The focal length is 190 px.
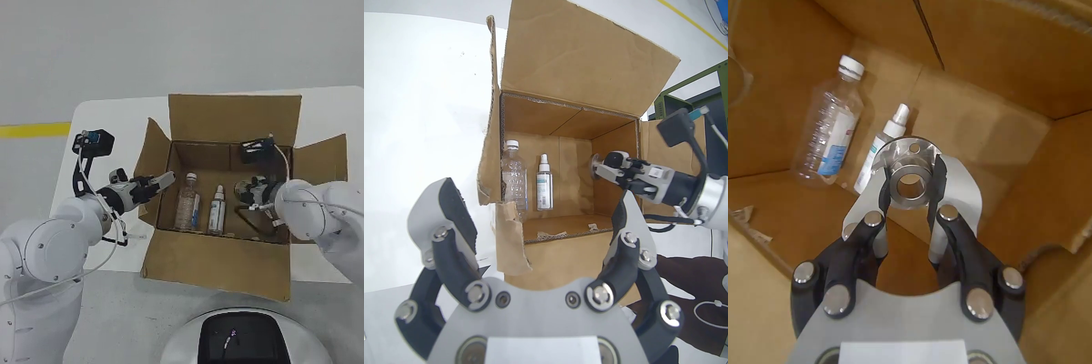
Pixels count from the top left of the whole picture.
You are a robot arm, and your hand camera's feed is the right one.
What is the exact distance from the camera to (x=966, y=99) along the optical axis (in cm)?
23.1

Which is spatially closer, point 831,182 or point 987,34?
point 987,34

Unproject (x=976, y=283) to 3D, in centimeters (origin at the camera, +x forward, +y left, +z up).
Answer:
(6.3, -2.2, -3.4)

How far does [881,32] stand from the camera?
0.199 metres

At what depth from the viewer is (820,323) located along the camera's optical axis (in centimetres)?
5.5

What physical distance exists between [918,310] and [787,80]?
0.875ft

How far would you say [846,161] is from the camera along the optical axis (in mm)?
305

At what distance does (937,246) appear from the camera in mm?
85

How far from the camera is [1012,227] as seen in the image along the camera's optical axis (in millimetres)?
172

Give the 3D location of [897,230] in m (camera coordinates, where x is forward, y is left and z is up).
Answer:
(0.284, 0.020, -0.072)

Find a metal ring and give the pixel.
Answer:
[908, 185]

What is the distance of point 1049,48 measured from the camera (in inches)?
3.66

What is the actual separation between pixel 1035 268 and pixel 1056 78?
0.126 m

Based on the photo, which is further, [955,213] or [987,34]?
[987,34]

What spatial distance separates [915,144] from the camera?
126 mm

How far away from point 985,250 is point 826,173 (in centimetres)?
25.0

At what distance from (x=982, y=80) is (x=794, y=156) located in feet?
0.884
